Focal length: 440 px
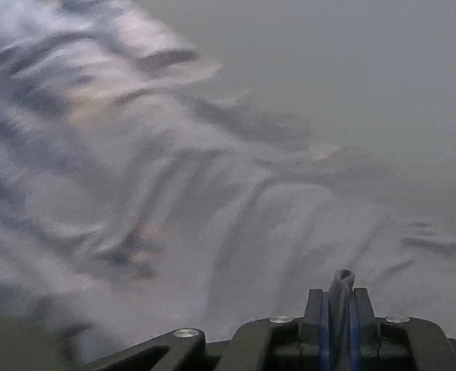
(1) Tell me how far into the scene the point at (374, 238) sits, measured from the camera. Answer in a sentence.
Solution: It's 34.9 inches away.
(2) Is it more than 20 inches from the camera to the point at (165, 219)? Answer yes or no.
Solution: yes
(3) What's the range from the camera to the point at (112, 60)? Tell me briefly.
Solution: 31.4 inches from the camera.
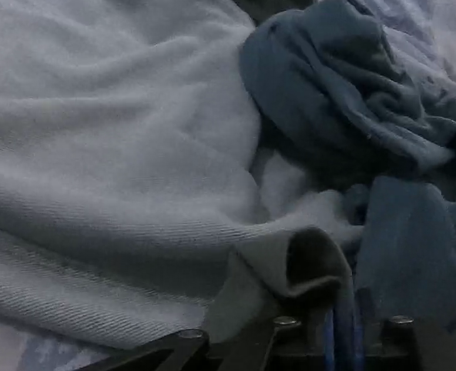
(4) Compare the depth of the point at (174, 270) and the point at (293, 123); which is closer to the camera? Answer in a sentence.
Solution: The point at (174, 270) is the nearer one.
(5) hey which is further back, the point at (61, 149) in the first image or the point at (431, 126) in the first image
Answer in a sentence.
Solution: The point at (431, 126) in the first image lies farther out.
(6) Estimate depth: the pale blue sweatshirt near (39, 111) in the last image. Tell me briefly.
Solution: Approximately 8.4 inches.
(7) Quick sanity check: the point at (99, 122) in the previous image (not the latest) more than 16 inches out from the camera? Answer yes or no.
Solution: yes
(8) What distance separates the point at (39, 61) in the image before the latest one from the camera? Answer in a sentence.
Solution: Its depth is about 27.2 inches.
